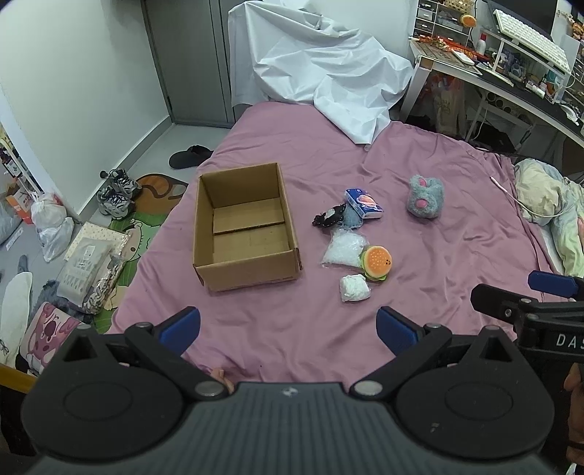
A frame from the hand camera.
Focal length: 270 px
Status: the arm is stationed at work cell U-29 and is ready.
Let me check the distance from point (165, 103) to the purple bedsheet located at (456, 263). Roughly 68.8 inches
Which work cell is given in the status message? The work cell given is U-29.
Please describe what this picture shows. The picture shows a gripper above a mauve-covered surface holding an open box and several small items, in a cluttered room.
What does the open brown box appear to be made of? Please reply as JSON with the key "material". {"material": "cardboard"}
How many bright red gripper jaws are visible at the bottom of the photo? Two, but they are black.
